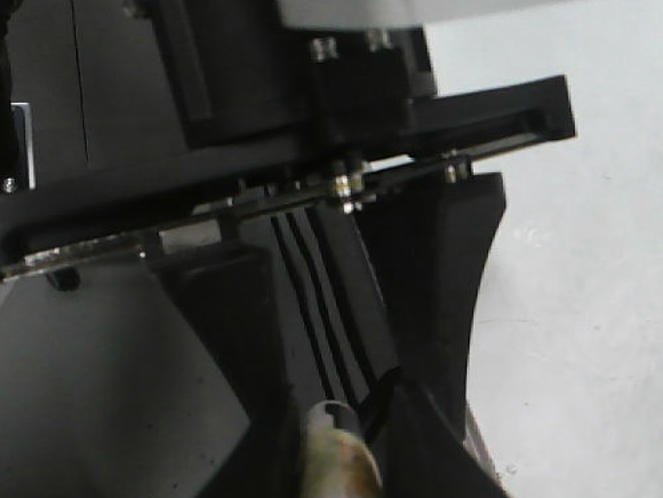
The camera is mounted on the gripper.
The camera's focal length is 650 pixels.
From the camera, how far is the point at (546, 64)? Roughly is fine.
Answer:
The point at (546, 64) sits about 0.33 m away.
Next: the point at (387, 473) or the point at (540, 386), which is closer to the camera?
Answer:
Should be the point at (387, 473).
How far is the point at (448, 132) from me, looking through this camera? Roughly is fine.
Answer:
The depth is 0.15 m.
